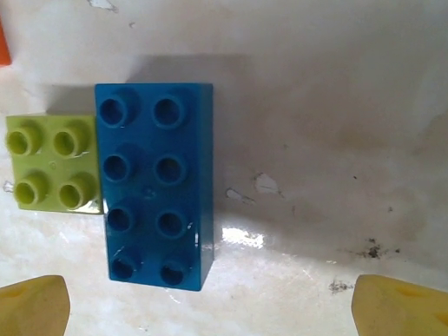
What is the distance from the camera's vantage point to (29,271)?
0.140 meters

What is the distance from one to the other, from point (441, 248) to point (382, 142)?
0.039 m

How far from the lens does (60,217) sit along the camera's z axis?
0.131 meters

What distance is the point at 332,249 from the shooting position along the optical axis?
0.115 m

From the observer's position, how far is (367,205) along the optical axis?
11.0cm

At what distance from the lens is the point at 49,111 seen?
0.399ft

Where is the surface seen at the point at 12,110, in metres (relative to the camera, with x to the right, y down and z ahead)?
(-0.080, -0.022, 0.124)

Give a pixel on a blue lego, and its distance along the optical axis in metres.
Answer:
(158, 181), 0.099 metres

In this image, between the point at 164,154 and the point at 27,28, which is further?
the point at 27,28

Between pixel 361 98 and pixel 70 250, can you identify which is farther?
pixel 70 250

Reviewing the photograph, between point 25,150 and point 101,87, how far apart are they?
34 mm

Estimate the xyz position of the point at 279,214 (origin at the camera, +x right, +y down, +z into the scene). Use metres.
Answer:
(0.018, 0.016, 0.116)

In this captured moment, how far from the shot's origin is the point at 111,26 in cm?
11.1

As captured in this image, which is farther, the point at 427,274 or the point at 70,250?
the point at 70,250

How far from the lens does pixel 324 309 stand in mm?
121

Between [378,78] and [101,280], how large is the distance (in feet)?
0.403

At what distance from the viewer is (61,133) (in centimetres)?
10.0

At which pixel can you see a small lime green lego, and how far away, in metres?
(53, 164), 0.105 metres

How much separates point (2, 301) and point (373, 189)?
104mm
